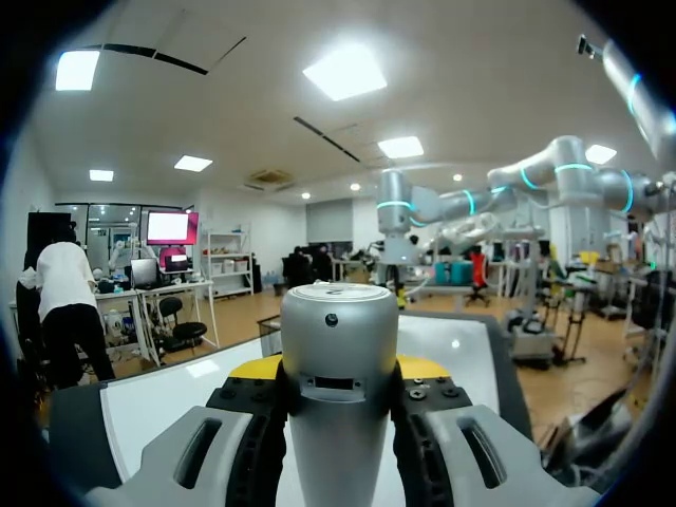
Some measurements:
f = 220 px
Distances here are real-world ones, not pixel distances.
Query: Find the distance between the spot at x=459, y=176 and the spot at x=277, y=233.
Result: About 4.70m.
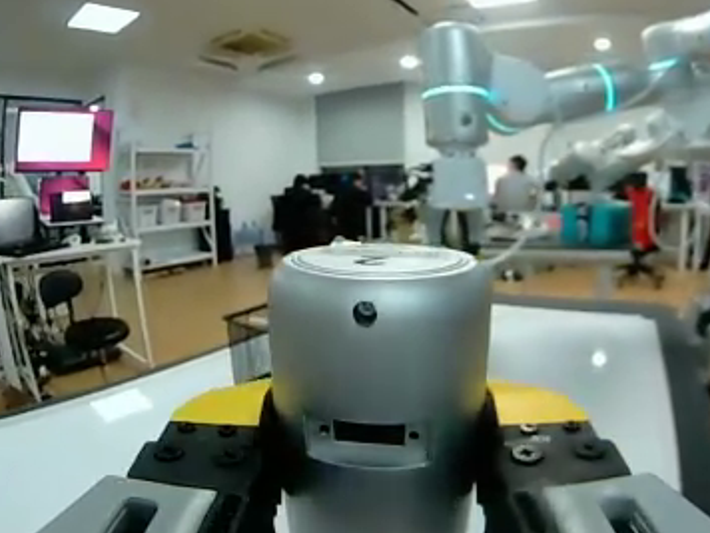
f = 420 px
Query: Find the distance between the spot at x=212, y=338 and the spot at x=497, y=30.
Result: About 3.79m.
